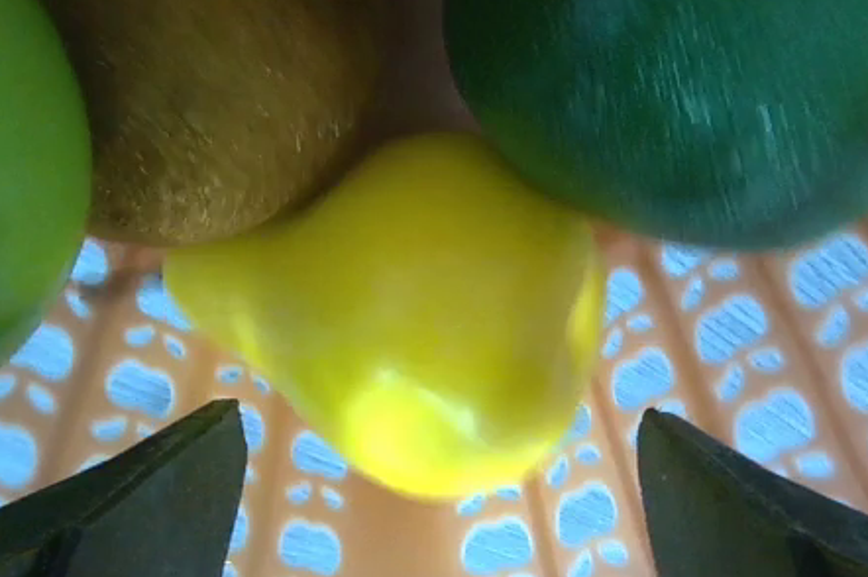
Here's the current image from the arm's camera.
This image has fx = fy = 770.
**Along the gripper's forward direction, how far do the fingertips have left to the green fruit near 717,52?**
Roughly 0.008 m ahead of the tips.

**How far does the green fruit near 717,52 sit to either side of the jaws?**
0.036 m to the right.

